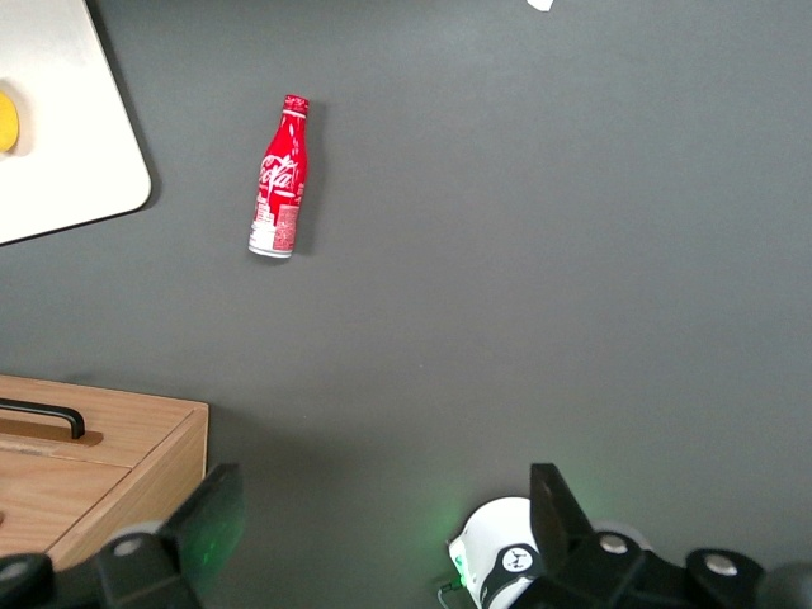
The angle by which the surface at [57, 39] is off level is 5 deg.
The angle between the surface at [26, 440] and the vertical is 0 deg.
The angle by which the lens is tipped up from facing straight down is 13 deg.
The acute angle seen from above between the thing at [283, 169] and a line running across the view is 79 deg.
